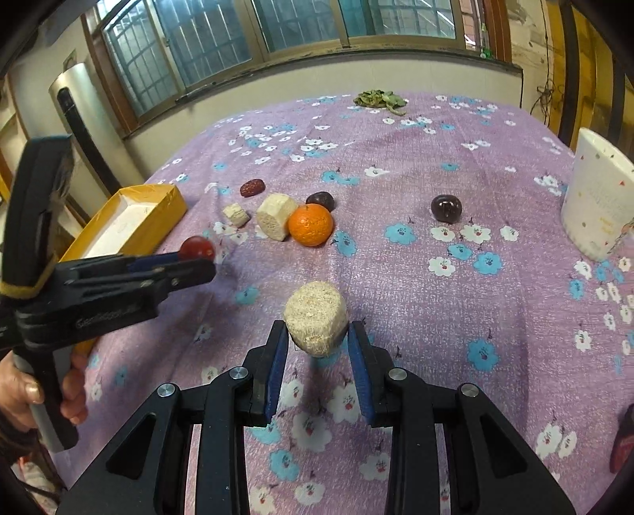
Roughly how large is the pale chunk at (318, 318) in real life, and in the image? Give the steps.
Physical size ≈ 3.4 cm
Endpoints: (292, 293), (341, 341)
Size in pixels = √((341 − 292)² + (341 − 293)²) = 69 px
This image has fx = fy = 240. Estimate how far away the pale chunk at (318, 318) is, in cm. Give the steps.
Distance from the camera = focal length × physical size ÷ size in pixels = 240 × 3.4 ÷ 69 = 11.8 cm
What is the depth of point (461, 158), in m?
0.243
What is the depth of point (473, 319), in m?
0.131
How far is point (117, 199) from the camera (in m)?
0.351
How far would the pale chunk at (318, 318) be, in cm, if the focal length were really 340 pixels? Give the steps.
Distance from the camera = focal length × physical size ÷ size in pixels = 340 × 3.4 ÷ 69 = 16.8 cm
